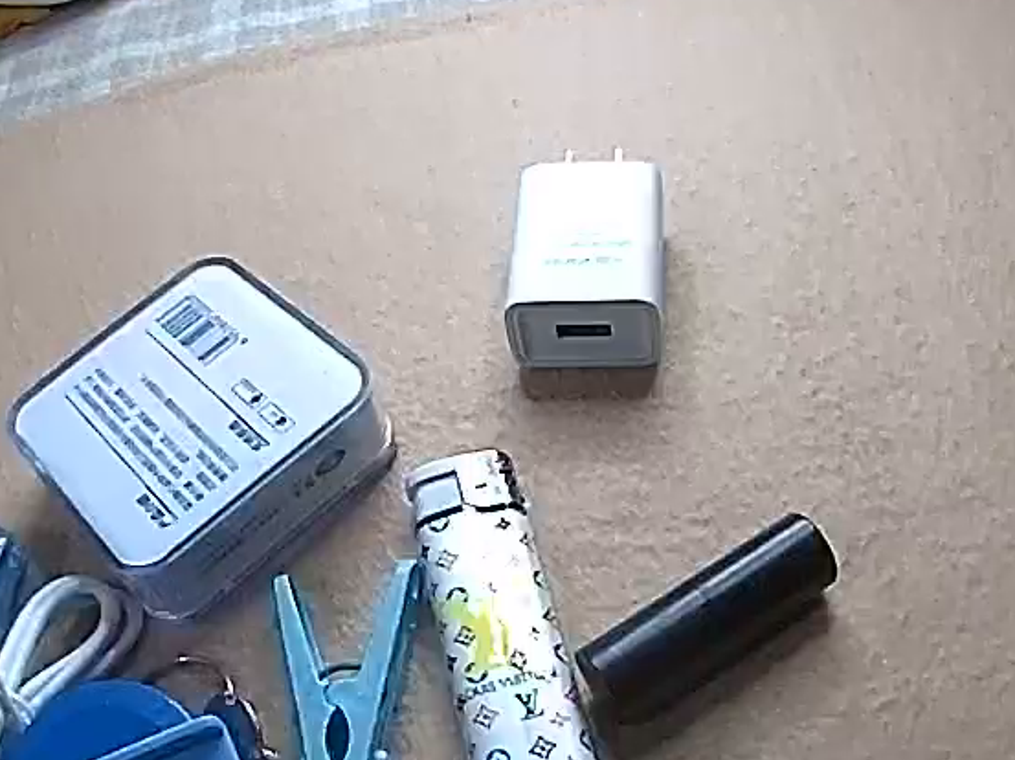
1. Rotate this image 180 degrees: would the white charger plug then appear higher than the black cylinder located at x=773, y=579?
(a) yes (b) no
(b)
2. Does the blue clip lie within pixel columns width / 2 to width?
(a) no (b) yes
(a)
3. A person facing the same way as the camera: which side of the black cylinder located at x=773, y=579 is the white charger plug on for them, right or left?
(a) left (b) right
(a)
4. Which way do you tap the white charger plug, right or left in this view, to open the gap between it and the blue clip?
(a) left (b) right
(b)
